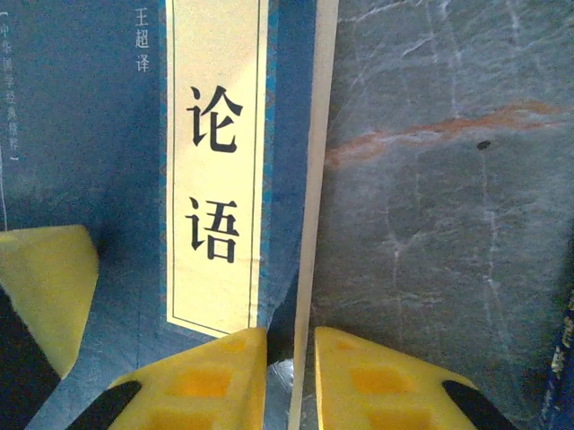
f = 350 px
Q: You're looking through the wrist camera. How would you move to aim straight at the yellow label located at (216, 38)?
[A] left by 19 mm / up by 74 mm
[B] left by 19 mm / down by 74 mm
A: A
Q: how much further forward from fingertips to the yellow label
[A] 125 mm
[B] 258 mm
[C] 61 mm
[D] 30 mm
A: D
